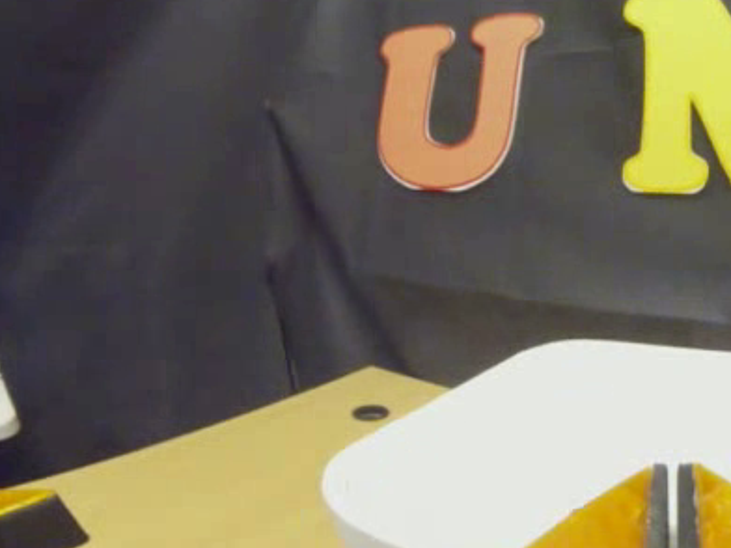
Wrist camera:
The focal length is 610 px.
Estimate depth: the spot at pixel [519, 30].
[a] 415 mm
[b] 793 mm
[b] 793 mm
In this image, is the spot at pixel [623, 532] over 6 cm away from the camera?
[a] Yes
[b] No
[a] Yes
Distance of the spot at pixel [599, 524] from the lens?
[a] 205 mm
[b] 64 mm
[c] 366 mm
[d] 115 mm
[d] 115 mm
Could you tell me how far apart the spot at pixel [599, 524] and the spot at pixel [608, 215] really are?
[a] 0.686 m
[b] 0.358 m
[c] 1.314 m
[a] 0.686 m
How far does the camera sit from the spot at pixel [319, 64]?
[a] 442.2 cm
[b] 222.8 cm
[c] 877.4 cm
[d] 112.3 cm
[d] 112.3 cm
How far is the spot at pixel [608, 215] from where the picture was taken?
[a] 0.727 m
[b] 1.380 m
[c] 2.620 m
[a] 0.727 m
